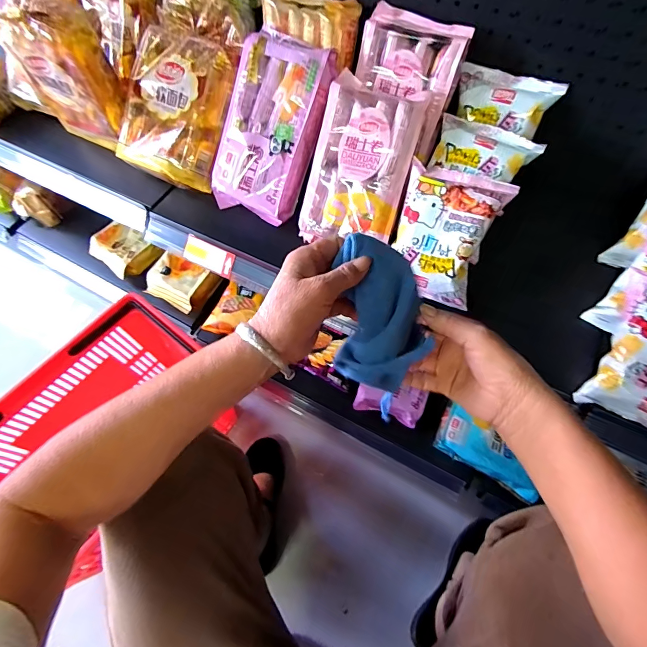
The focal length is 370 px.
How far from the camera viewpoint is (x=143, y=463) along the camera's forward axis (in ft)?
0.990

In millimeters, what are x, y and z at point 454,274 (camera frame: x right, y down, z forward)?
(167, -62, 477)

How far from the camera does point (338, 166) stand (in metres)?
0.517

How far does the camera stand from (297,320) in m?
0.306

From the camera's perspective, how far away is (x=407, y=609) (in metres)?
0.680

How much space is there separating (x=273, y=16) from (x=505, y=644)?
80.5 centimetres

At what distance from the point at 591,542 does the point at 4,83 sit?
3.734ft

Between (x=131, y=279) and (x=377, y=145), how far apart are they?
735mm

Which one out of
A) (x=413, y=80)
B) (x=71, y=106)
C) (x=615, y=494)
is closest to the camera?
(x=615, y=494)

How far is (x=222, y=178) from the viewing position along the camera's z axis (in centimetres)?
58.3

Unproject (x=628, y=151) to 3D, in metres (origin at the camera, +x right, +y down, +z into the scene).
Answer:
(0.407, -0.229, 0.498)

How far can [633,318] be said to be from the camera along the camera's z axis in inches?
16.42

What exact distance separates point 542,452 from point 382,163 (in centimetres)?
38.3

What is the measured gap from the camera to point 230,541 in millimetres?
411

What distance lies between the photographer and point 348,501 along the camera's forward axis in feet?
2.582

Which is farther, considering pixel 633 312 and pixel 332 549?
pixel 332 549

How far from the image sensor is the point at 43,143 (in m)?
0.718

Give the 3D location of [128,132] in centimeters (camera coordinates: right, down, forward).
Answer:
(-32.9, -32.3, 63.1)

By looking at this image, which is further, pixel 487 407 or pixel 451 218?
pixel 451 218

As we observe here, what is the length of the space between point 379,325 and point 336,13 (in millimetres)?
458

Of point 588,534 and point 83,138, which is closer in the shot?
point 588,534

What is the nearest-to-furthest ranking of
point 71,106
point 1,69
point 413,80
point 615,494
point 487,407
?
point 615,494
point 487,407
point 413,80
point 71,106
point 1,69

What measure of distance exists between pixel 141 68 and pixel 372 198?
44.3cm
